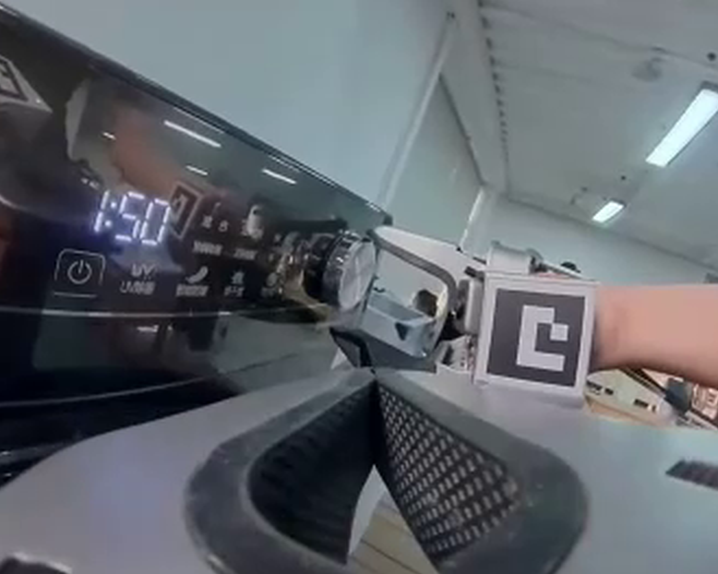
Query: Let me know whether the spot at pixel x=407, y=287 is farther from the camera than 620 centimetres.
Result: No
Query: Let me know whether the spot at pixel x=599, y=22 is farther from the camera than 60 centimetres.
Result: Yes
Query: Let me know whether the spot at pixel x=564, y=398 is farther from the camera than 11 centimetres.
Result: Yes
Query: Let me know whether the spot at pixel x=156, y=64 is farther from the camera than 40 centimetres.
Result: Yes
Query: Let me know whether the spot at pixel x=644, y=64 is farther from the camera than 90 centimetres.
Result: Yes
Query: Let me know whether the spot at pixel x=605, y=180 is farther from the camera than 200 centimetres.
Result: Yes
